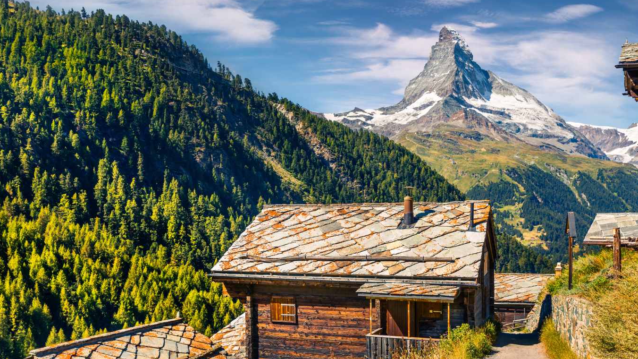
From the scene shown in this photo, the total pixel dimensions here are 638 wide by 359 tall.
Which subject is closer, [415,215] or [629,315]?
[629,315]

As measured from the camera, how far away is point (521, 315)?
40.2 metres

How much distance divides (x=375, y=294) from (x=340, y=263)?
2584 mm

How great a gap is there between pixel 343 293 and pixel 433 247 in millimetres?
3543

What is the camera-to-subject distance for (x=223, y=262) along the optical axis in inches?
907

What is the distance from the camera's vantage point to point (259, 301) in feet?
74.5

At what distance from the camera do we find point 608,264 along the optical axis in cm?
1798

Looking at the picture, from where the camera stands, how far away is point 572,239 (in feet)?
69.0

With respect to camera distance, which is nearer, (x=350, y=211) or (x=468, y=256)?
(x=468, y=256)

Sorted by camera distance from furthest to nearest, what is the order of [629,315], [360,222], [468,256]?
1. [360,222]
2. [468,256]
3. [629,315]

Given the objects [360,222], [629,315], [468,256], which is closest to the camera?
[629,315]

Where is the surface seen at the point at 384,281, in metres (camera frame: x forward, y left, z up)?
(20.07, -2.23, -3.41)

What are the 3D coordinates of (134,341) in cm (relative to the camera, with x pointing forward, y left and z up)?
(2398, 723, -636)

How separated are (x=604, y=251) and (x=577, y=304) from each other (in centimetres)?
738

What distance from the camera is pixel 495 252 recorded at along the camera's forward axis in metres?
27.7

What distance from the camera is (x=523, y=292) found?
137 feet

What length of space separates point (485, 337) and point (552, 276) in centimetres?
2203

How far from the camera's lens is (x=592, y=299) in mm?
13580

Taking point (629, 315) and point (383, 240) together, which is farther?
point (383, 240)

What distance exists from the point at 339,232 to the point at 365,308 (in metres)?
3.43

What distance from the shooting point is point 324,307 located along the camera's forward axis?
70.7 ft

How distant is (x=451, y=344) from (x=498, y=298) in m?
26.4

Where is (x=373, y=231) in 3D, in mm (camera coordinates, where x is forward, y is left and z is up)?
(22775, -2083, -1987)
